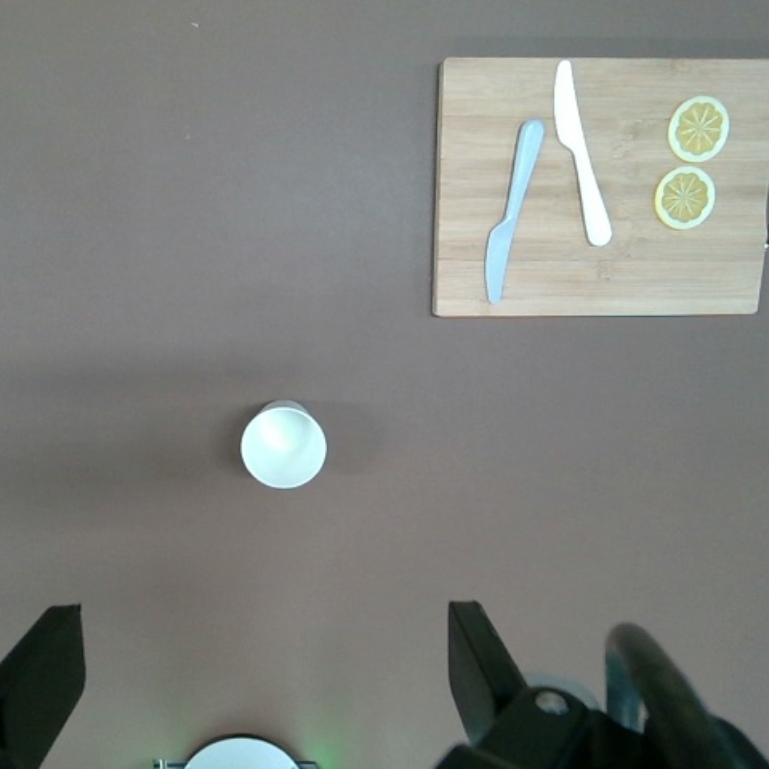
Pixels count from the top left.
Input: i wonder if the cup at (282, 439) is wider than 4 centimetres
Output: Yes.
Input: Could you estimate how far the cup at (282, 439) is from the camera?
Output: Approximately 0.571 metres.
